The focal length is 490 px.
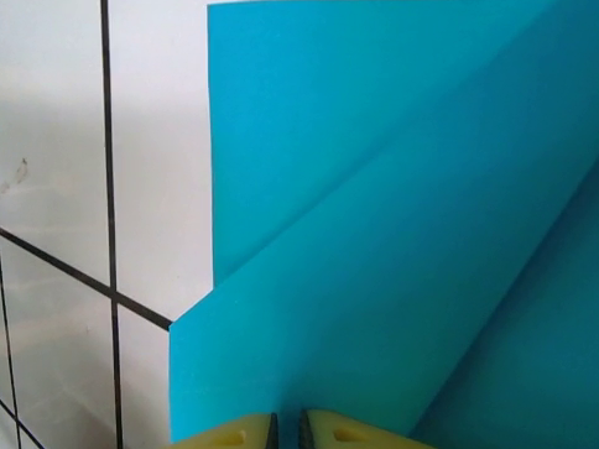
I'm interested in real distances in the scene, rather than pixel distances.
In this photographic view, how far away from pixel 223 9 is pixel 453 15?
50 millimetres

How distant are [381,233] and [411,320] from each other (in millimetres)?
14

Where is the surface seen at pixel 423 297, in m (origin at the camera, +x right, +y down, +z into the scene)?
(0.018, 0.010, 0.070)

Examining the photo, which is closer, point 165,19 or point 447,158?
point 447,158

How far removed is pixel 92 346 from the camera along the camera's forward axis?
0.166 metres

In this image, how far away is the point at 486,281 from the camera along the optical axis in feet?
0.215

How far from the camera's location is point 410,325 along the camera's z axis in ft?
0.235

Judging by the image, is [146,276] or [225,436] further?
[146,276]

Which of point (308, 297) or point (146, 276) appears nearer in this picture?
point (308, 297)

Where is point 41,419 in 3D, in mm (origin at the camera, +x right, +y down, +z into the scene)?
(-118, 89, 211)

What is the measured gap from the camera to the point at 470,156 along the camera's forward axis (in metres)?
0.062

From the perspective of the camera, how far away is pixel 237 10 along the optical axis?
0.095 metres

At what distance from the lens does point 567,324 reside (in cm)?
6.6

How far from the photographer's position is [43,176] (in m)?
0.171

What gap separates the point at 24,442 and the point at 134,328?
148 millimetres

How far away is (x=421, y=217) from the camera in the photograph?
0.223ft

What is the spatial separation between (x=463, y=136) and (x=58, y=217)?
14.9cm

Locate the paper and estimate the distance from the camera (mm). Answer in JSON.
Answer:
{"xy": [404, 239], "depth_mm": 70}
